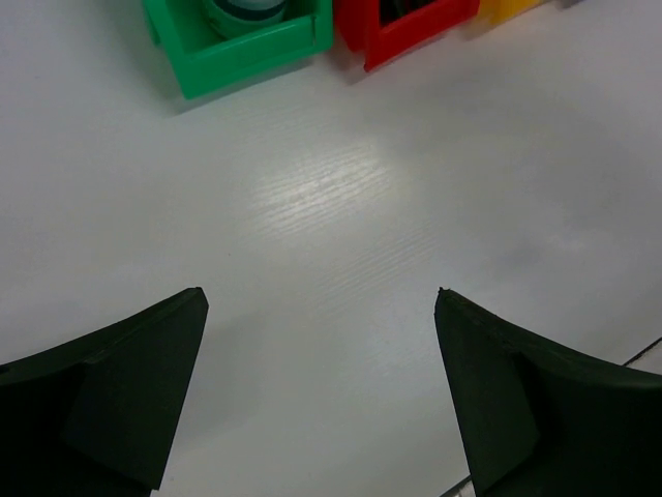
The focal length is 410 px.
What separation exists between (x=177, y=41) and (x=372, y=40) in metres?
0.14

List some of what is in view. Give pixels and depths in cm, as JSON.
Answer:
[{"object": "bench", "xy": [341, 207], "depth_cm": 34.3}]

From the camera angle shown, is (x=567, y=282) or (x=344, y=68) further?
(x=567, y=282)

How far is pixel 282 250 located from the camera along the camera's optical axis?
12.91 inches

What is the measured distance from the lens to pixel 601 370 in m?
0.07

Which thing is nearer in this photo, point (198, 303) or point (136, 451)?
point (136, 451)

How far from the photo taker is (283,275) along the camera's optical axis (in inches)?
12.91

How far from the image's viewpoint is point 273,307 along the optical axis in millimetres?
326

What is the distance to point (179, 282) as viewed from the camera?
0.30 m

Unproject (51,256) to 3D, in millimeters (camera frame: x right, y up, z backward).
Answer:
(-197, -5, -279)

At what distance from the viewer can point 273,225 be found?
326mm

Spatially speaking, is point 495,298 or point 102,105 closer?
point 102,105

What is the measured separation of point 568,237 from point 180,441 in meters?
0.41

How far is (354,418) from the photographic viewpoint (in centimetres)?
34.6

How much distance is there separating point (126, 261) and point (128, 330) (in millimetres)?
216

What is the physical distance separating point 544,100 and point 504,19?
92 mm

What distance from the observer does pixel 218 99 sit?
31.3cm

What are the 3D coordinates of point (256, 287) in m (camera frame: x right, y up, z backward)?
(-0.062, -0.030, -0.321)
